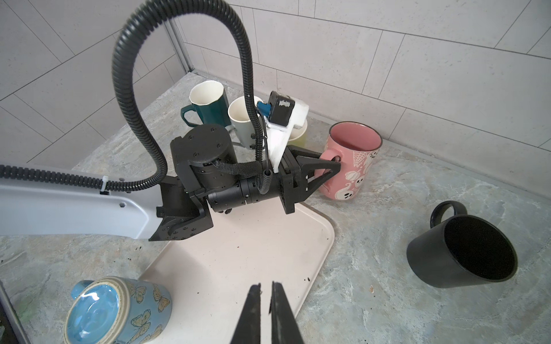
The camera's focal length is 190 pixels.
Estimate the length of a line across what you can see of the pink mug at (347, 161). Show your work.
Actual span ≈ 7.9 cm
Edge pixels: (324, 149), (367, 171)
Apparent span = √((367 - 324)² + (171 - 149)²) = 48 px
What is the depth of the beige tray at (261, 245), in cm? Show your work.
Actual span ≈ 33.4 cm
Edge pixels: (143, 273), (319, 269)
Apparent span = √((319 - 143)² + (273 - 269)²) = 176 px
Depth = focal length × actual span / apparent span = 190 × 33.4 / 176 = 36.1 cm
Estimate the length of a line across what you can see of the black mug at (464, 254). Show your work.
Actual span ≈ 10.9 cm
Edge pixels: (440, 287), (488, 222)
Apparent span = √((488 - 440)² + (287 - 222)²) = 81 px
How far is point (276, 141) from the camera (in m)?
0.252
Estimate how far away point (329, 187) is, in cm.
35.1
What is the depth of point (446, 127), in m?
0.399
